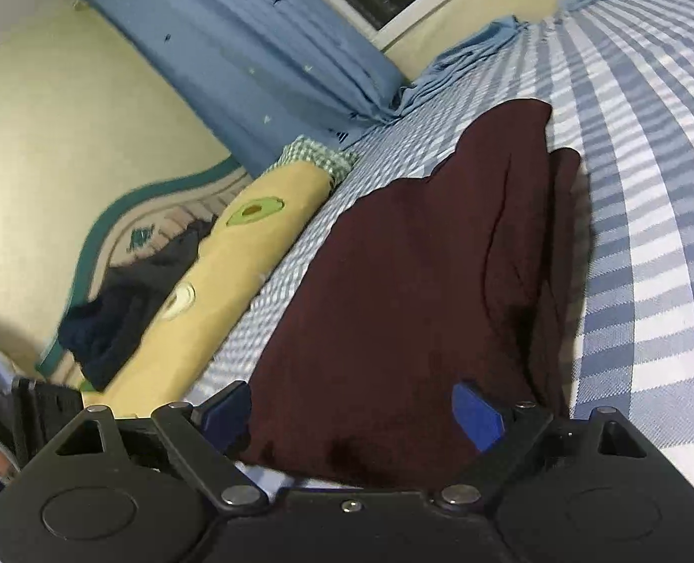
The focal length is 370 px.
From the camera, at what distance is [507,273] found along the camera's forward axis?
6.29 inches

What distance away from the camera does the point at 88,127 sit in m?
1.291

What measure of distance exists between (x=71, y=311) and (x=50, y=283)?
0.547 meters

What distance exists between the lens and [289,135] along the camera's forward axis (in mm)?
1586

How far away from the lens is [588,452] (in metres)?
0.063

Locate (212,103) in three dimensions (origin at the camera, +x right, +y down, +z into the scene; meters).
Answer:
(-0.641, -0.854, 1.565)

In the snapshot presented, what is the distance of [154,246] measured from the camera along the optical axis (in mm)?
1376

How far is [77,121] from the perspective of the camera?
1.259m

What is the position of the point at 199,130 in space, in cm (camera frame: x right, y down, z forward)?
(-71.6, -73.9, 162.7)

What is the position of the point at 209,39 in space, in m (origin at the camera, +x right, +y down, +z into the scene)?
(-0.595, -1.056, 1.303)

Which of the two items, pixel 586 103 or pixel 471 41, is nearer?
pixel 586 103

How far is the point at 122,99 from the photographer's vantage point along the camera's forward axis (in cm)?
140.0

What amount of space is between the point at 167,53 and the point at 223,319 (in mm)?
1505

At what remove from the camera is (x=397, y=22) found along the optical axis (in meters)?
1.072

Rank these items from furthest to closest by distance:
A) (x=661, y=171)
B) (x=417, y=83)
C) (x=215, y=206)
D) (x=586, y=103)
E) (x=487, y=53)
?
(x=215, y=206)
(x=417, y=83)
(x=487, y=53)
(x=586, y=103)
(x=661, y=171)

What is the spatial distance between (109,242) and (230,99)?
2.723 ft

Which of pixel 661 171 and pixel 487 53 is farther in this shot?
pixel 487 53

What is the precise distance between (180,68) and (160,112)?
233 mm

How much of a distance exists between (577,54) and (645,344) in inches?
21.09

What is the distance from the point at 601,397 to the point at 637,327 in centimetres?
3.7

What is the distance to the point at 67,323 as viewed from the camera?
739 mm

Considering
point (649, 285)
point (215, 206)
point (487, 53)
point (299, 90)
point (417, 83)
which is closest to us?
point (649, 285)
